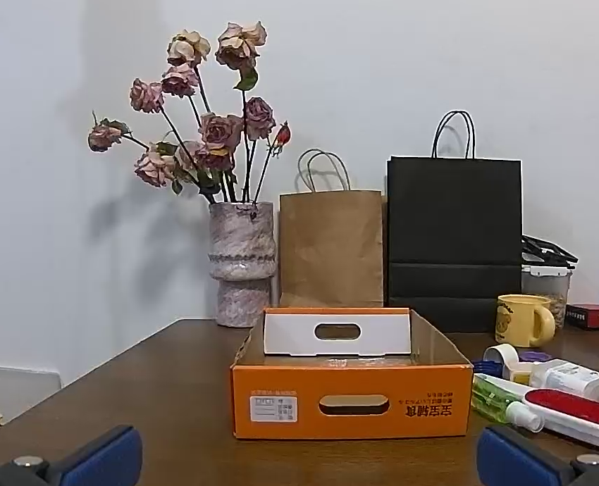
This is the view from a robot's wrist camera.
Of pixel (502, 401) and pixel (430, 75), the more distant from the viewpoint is pixel (430, 75).
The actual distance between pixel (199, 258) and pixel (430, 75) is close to 63 centimeters.
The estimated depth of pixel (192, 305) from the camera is 114 centimeters.
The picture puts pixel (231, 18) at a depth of 110 centimeters.
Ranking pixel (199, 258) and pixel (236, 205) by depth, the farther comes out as pixel (199, 258).
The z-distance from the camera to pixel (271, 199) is 110 centimeters.
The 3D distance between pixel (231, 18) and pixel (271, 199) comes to 42 centimeters.
